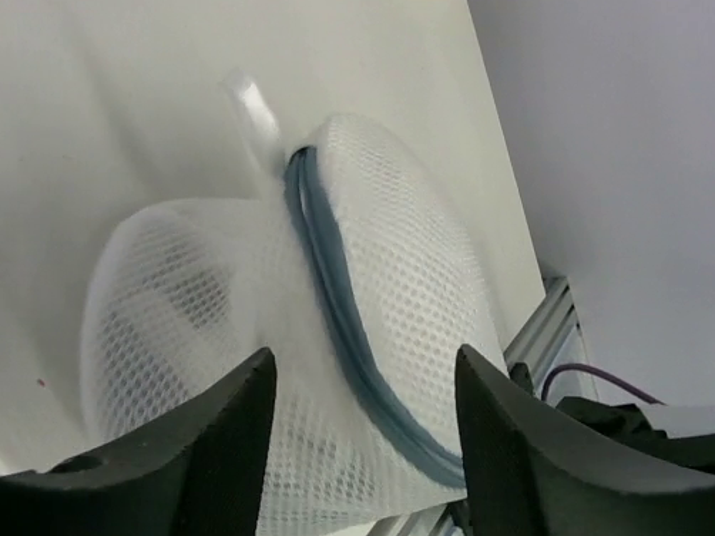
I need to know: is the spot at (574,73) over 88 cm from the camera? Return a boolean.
false
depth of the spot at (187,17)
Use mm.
324 mm
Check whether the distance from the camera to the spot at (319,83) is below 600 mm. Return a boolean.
true
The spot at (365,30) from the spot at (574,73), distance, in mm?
313 mm
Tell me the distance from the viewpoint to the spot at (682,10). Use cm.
57.2 cm
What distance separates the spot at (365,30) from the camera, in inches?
18.1 in
